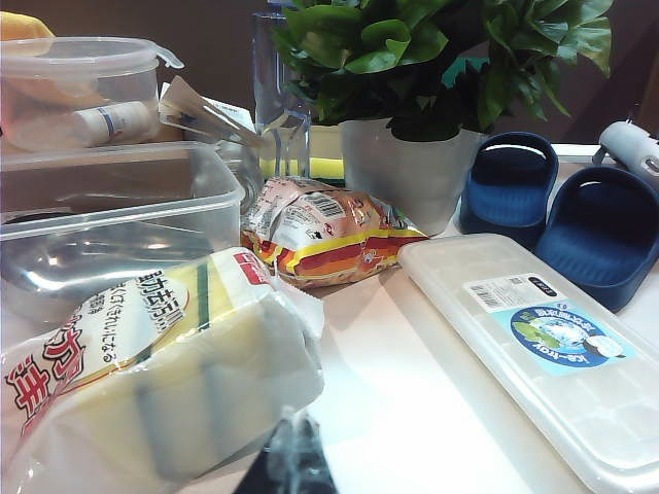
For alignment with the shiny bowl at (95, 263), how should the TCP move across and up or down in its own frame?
To center the shiny bowl at (95, 263) on the tool axis, the gripper moves 15.1 centimetres left and 5.5 centimetres down.
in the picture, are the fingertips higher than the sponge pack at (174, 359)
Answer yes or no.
No.
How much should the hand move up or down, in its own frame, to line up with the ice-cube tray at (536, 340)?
Shift 9.6 centimetres down.
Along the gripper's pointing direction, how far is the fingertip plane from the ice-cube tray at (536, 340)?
Something like 17.0 centimetres.
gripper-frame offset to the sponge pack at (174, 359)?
Move the gripper 6.3 centimetres left, 4.7 centimetres down and 8.9 centimetres forward.
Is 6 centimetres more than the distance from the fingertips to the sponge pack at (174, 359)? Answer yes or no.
no
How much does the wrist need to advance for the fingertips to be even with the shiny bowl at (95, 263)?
That'd be 20.1 centimetres.
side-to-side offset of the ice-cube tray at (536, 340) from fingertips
For the ice-cube tray at (536, 340): 14.1 centimetres right.
